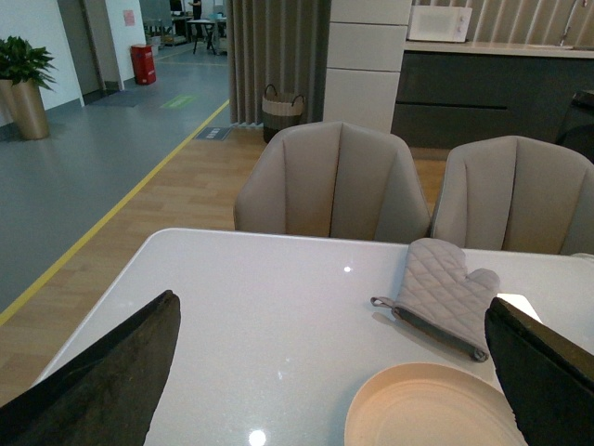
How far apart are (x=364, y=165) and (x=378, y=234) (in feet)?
0.577

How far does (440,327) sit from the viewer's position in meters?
0.522

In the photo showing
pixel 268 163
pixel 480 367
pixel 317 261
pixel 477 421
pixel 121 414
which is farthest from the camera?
pixel 268 163

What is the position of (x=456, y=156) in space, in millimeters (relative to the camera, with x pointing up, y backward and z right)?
(168, -866, 374)

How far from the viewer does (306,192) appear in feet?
2.991

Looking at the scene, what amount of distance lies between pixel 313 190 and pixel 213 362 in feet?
1.685

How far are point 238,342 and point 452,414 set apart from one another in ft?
0.961

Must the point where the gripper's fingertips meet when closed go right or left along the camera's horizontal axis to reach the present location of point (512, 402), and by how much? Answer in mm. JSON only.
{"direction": "right", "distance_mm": 44}

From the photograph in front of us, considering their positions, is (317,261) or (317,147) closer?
(317,261)

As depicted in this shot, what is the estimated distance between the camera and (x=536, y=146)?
2.826 feet

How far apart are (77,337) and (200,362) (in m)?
0.189

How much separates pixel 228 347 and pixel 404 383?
0.242 metres

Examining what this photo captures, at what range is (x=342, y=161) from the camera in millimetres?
892

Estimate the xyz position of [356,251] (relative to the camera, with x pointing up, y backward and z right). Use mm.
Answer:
(-47, -752, 122)

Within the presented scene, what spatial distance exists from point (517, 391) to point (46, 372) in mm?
563

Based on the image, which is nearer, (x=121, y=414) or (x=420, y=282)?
(x=121, y=414)

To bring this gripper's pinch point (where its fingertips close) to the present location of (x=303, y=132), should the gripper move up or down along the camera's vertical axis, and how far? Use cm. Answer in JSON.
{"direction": "up", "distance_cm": 24.7}

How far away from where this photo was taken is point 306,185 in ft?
2.970

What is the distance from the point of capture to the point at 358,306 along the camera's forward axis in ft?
2.004

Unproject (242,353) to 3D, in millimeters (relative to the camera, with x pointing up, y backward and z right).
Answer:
(-176, -519, -76)

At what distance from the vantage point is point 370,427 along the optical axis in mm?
419

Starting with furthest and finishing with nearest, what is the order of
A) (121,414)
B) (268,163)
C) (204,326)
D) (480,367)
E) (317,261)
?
1. (268,163)
2. (317,261)
3. (204,326)
4. (480,367)
5. (121,414)

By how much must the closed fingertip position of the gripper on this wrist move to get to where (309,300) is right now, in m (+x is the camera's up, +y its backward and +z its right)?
(-0.099, -0.518, 0.012)

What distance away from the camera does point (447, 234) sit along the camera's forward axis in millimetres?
818

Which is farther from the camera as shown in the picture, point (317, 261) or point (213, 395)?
point (317, 261)

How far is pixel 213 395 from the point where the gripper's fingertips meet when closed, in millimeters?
422

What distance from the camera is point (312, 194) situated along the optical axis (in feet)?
2.995
